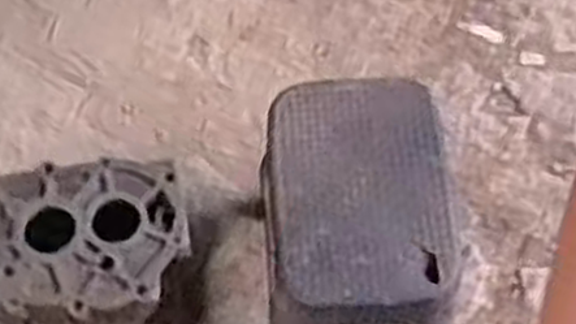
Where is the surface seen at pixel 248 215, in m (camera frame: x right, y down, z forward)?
(-0.057, 0.077, 1.494)

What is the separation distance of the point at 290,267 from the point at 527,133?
0.614 metres

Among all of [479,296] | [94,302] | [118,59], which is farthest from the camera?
[118,59]

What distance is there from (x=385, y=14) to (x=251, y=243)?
1.533ft

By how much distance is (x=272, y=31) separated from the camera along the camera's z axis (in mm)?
1653

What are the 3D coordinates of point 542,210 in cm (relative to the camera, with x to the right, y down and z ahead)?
(36.9, 7.0, 151.9)

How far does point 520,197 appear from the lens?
5.026 ft

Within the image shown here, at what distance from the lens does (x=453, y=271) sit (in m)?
1.156

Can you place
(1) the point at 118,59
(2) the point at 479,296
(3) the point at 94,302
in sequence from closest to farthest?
1. (3) the point at 94,302
2. (2) the point at 479,296
3. (1) the point at 118,59

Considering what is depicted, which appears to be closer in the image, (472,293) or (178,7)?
(472,293)

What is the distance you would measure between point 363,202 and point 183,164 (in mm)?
445

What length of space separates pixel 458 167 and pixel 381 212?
1.406ft

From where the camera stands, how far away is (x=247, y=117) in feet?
5.167

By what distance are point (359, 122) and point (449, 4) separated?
1.837 feet

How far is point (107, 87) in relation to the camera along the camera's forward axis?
1.598m

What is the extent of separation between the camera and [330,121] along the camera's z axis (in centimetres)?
120.4

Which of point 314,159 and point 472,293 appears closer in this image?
point 314,159

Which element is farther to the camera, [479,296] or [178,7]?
[178,7]

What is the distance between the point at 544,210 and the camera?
1523 millimetres

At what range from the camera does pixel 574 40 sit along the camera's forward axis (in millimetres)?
1675

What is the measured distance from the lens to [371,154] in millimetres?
1193

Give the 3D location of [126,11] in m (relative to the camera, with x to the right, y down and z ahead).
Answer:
(-0.264, -0.247, 1.669)

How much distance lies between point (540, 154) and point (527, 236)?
0.141m
